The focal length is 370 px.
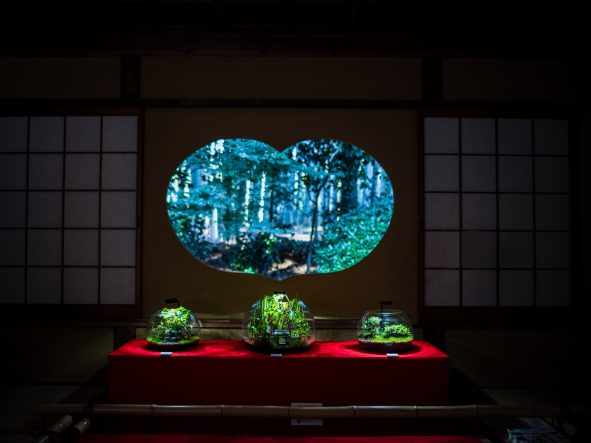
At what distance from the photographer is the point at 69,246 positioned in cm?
327

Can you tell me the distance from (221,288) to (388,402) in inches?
63.0

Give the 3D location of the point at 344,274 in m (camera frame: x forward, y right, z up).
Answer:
(3.29, 0.43, -0.46)

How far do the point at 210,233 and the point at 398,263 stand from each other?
373 cm

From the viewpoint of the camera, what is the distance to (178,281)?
10.7ft

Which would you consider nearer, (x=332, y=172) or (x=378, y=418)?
(x=378, y=418)

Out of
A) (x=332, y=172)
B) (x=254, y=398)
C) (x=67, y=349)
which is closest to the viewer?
(x=254, y=398)

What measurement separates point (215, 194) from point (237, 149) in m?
0.81

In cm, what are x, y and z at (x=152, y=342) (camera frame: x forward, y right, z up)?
(265, -103, -87)

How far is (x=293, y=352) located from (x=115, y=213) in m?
1.99

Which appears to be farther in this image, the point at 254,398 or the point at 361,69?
the point at 361,69

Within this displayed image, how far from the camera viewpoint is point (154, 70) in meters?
3.30

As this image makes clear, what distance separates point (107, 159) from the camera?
329cm

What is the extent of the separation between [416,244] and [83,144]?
3114mm

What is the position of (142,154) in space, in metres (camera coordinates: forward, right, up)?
(3.26, -1.36, 0.59)

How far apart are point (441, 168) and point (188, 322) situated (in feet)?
8.21

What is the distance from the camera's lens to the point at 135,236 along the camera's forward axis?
10.7 feet

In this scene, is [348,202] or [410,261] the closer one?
[410,261]

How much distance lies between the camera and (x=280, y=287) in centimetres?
325

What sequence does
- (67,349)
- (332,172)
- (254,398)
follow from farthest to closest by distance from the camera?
(332,172)
(67,349)
(254,398)

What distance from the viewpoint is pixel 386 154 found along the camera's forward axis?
11.0ft

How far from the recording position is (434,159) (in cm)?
336

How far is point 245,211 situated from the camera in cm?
610
